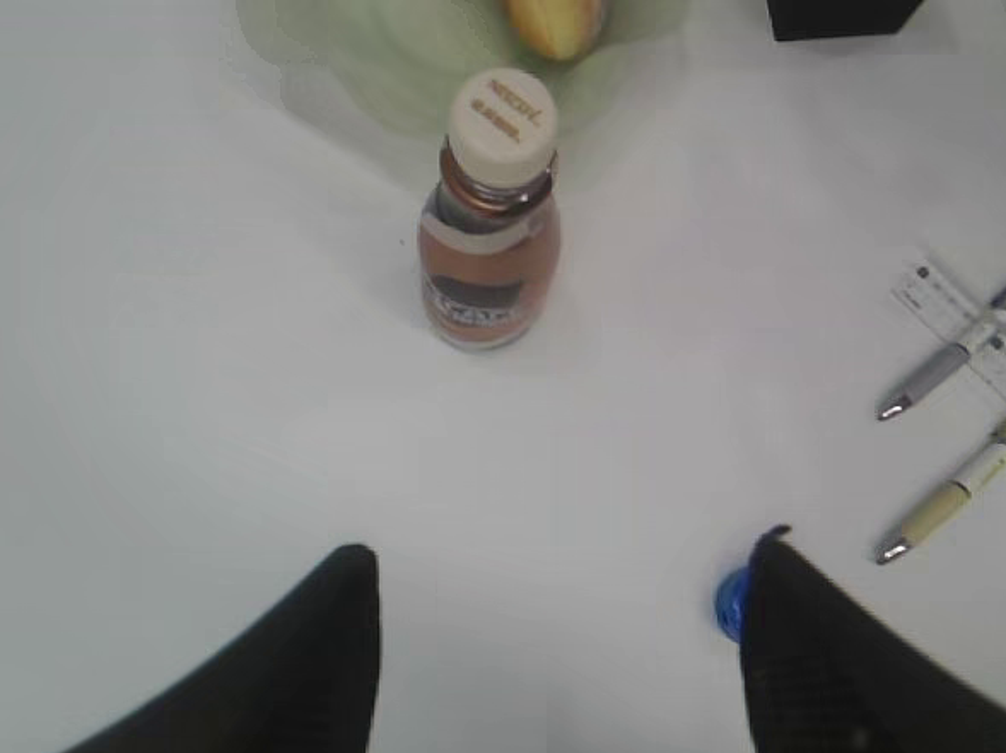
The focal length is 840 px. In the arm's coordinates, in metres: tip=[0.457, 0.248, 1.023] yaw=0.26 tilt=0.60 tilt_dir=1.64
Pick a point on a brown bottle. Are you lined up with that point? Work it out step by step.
Brown bottle: pixel (487, 231)
Spot straight below the gripper: (477, 581)
Error right in the picture ≈ -0.006 m
Error up in the picture ≈ 0.117 m
Picture right, in the arm's axes = (cos(yaw), sin(yaw)) = (cos(0.26), sin(0.26)) = (0.966, 0.257)
Picture up, in the arm's axes = (-sin(yaw), cos(yaw)) = (-0.257, 0.966)
Move = error right * picture right + error up * picture up = -0.006 * (0.966, 0.257) + 0.117 * (-0.257, 0.966) = (-0.036, 0.111) m
Goal = tip + move = (0.457, 0.248) + (-0.036, 0.111) = (0.421, 0.359) m
Distance to move = sqrt((-0.036)^2 + 0.111^2) = 0.117 m
Lined up (within 0.02 m)? 0.117 >= 0.02, so no
